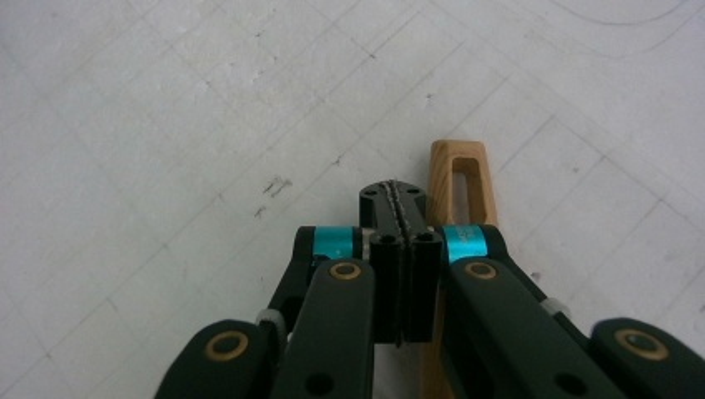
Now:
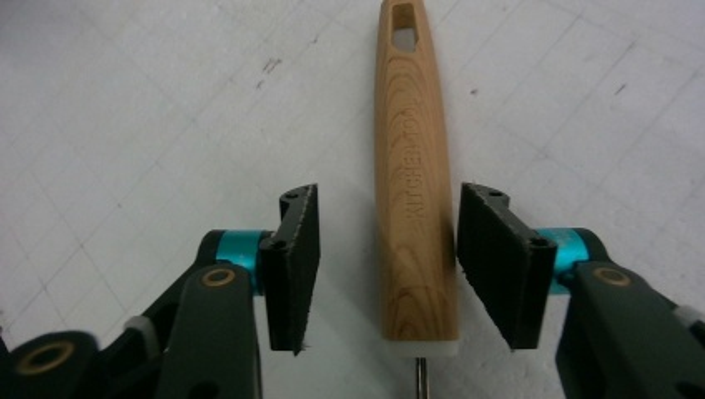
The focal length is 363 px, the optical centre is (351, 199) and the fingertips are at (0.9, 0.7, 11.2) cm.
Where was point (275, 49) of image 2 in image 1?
[282, 163]
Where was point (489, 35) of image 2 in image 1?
[557, 202]
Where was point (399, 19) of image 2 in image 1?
[454, 165]
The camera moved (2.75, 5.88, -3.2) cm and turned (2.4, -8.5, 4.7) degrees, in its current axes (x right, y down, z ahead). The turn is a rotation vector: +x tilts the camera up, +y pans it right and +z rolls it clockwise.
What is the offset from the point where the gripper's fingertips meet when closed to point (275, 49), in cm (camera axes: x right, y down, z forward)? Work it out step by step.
In image 1: (282, 163)
Lens distortion: small
Corrected for the turn = (282, 163) rotated by (-2.4, 8.5, -4.7) degrees = (335, 182)
Shift in y = 182 - 49 = 133 px
Pixels from centre = 182 - 199 = -17 px
Depth = (focal length · move down - pixels from centre · move ahead) / shift = (363 · 5.88 - (-17) · (-3.2)) / 133 = (2134.44 - 54.4) / 133 = 2080.04 / 133 = 15.6 cm
Right of the camera = (x - centre x) · depth / focal length = (275 - 351) · 15.6 / 363 = -3.3 cm
Down from the camera = (y - centre y) · depth / focal length = (49 - 199) · 15.6 / 363 = -6.4 cm
From the fingertips = (right, down, depth) - fingertips = (-3.3, -6.4, 15.6) - (0.9, 0.7, 11.2) = (-4.2, -7.1, 4.4) cm
Would closing now pinch that exact spot? no
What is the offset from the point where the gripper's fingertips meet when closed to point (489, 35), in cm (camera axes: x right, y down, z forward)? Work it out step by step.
In image 1: (557, 202)
Lens distortion: small
Corrected for the turn = (557, 202) rotated by (-2.4, 8.5, -4.7) degrees = (636, 197)
Shift in y = 197 - 35 = 162 px
Pixels from centre = 197 - 199 = -2 px
Depth = (focal length · move down - pixels from centre · move ahead) / shift = (363 · 5.88 - (-2) · (-3.2)) / 162 = (2134.44 - 6.4) / 162 = 2128.04 / 162 = 13.1 cm
Right of the camera = (x - centre x) · depth / focal length = (489 - 351) · 13.1 / 363 = 5.0 cm
Down from the camera = (y - centre y) · depth / focal length = (35 - 199) · 13.1 / 363 = -5.9 cm
From the fingertips = (right, down, depth) - fingertips = (5.0, -5.9, 13.1) - (0.9, 0.7, 11.2) = (4.1, -6.6, 1.9) cm
Would closing now pinch that exact spot? no
